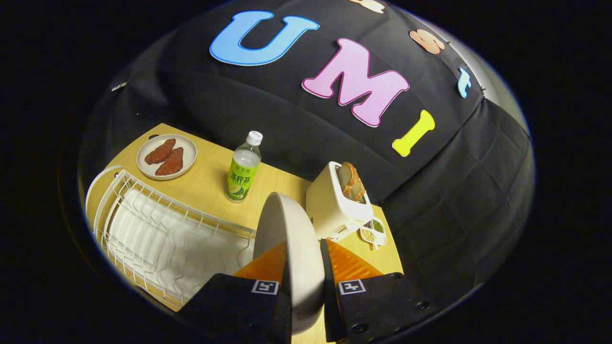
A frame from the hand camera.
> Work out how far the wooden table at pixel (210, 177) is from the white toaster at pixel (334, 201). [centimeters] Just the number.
33.3
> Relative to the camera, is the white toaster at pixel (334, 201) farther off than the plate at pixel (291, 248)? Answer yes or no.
yes
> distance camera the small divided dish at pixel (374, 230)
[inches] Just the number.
20.7
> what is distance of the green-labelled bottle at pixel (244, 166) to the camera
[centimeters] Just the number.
28.1
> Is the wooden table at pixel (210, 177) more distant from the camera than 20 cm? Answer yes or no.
yes
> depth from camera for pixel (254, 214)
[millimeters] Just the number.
366
